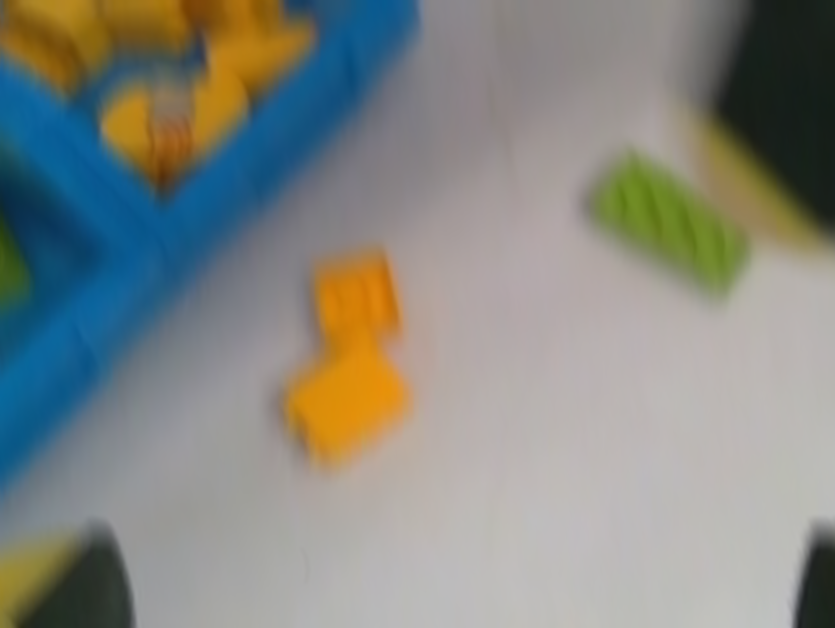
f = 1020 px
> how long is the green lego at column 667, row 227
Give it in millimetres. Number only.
68
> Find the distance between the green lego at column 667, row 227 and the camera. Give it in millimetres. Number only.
410
